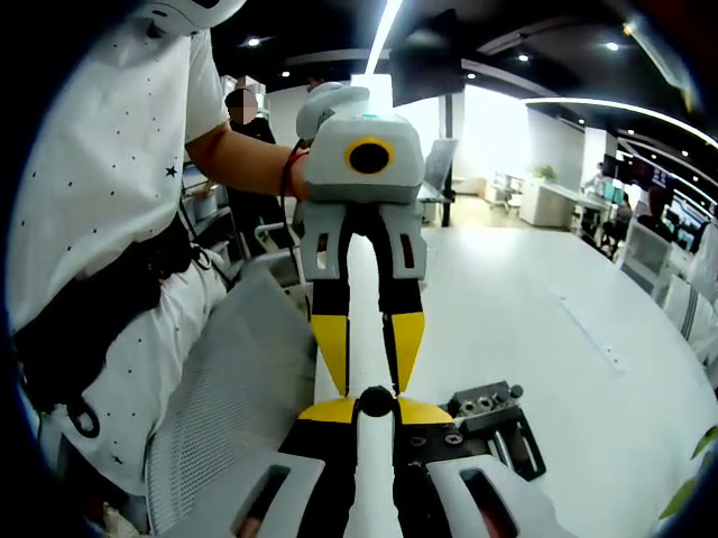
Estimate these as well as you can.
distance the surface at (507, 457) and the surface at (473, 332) 0.258 meters
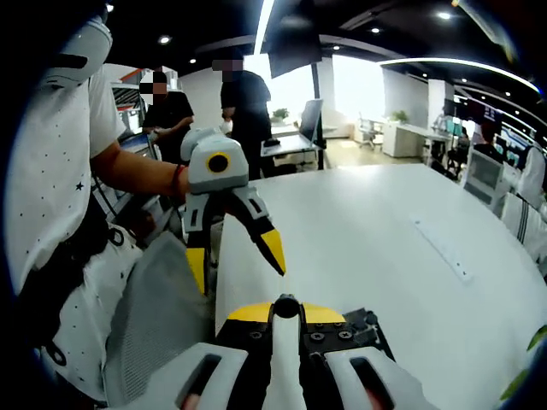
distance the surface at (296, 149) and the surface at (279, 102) 3.681 meters
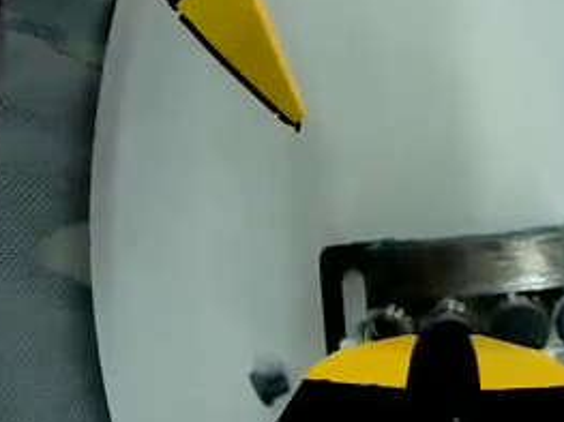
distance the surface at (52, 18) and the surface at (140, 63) 0.085 meters
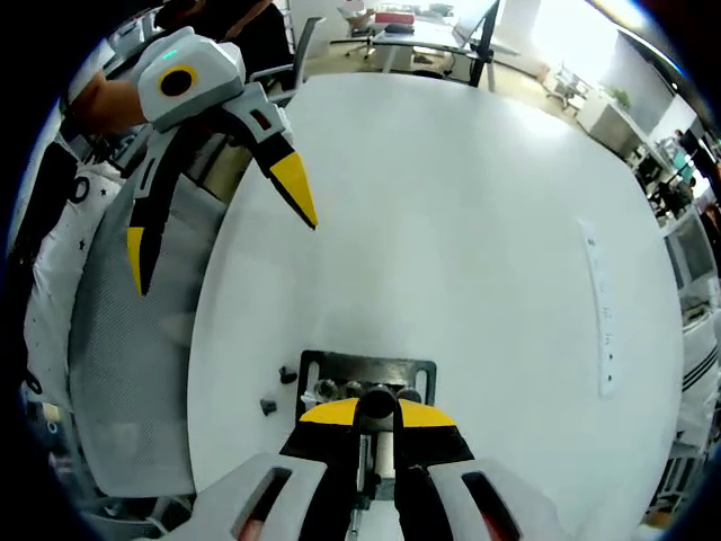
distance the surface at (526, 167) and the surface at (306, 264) 0.418 meters
